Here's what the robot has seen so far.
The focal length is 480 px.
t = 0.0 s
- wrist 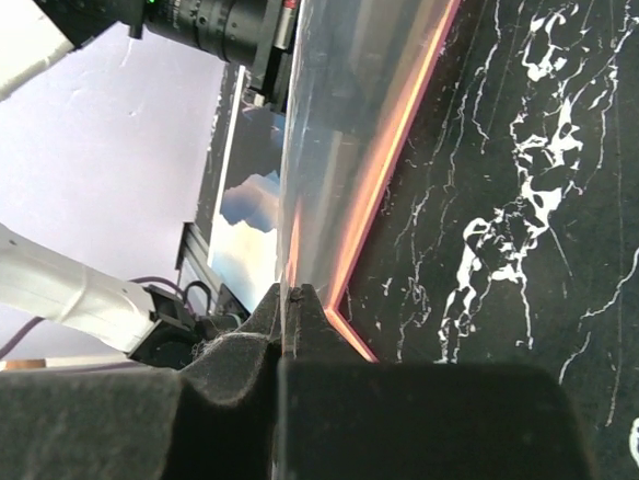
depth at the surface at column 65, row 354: 0.823 m.
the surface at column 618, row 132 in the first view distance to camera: 0.251 m.
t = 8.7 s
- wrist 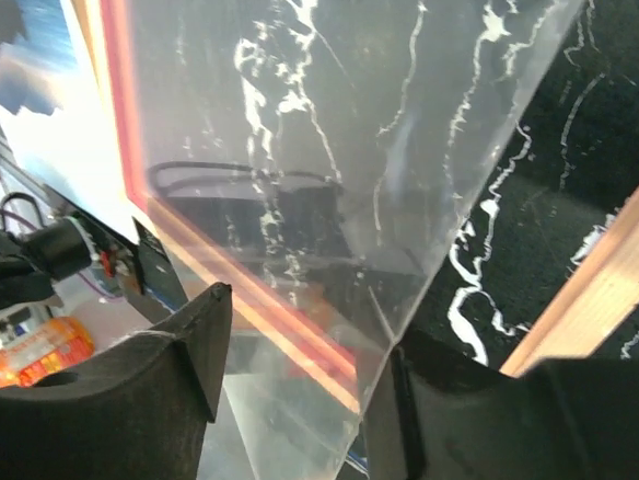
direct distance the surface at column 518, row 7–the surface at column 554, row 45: 0.018 m.
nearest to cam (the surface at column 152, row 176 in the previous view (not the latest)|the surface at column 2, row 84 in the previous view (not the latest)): The surface at column 2, row 84 in the previous view (not the latest).
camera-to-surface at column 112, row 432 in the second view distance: 0.061 m.
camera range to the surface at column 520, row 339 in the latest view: 0.215 m.
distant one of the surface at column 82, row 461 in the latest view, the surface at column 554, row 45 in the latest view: The surface at column 554, row 45 in the latest view.
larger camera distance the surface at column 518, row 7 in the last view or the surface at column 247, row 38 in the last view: The surface at column 247, row 38 in the last view.
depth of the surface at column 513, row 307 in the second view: 0.210 m.
